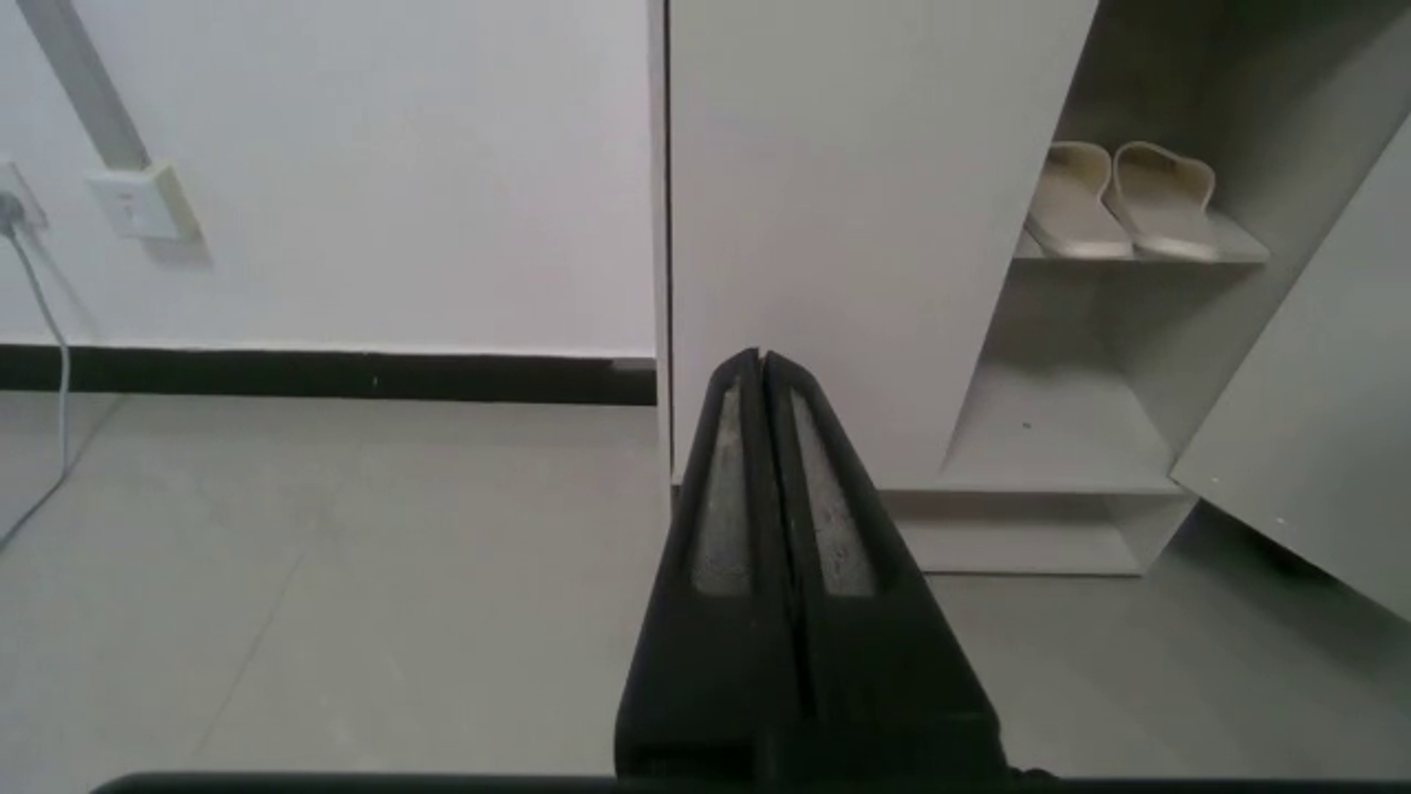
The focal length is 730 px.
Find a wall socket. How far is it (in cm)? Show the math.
Location: (135, 204)
Opposite edges: (138, 170), (148, 240)
Apparent span = √((148 - 138)² + (240 - 170)²) = 71 px
Real span ≈ 7.4 cm
Depth = focal length × real span / apparent span = 730 × 7.4 / 71 = 76.1 cm
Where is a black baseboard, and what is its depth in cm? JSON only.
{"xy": [331, 378], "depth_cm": 90.2}
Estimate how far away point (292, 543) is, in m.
0.770
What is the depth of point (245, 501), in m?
0.808
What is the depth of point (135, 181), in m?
0.722
